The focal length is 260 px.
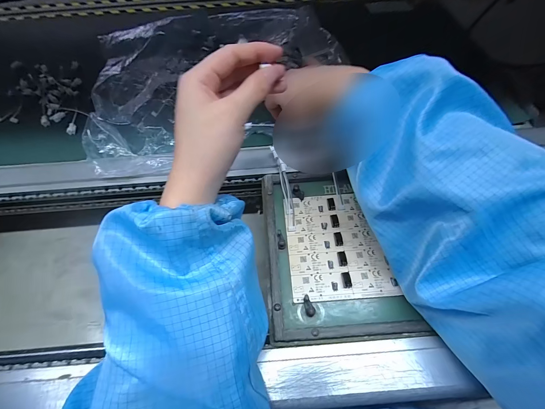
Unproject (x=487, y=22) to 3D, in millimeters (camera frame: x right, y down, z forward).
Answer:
(589, -499, 708)

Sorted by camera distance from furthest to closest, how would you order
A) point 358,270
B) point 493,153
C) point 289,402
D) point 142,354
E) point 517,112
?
point 517,112
point 358,270
point 289,402
point 493,153
point 142,354

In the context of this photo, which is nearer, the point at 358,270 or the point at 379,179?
the point at 379,179

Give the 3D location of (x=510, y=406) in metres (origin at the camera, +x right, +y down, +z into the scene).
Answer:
(0.180, 0.153, 0.196)

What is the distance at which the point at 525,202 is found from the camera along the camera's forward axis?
181 millimetres

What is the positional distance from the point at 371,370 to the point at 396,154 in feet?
0.642

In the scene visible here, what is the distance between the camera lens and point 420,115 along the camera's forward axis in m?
0.207

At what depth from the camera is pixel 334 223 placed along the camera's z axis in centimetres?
31.7

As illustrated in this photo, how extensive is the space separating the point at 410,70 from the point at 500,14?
0.775 meters

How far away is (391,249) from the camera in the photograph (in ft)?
0.827

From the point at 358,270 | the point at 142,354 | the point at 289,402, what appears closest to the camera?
the point at 142,354

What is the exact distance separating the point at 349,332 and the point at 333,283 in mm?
50

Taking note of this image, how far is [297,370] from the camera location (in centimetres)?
23.8

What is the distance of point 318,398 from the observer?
226mm

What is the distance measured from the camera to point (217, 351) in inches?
6.78

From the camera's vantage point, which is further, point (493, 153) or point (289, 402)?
point (289, 402)

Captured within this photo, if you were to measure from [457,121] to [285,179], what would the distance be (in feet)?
0.623

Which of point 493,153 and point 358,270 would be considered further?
point 358,270

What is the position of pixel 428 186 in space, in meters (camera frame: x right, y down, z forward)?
(0.121, -0.014, 0.202)

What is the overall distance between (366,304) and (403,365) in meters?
0.059

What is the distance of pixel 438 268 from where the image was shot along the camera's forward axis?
21.5 centimetres

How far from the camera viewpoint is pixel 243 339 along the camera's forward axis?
0.186 m

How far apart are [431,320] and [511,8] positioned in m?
0.848
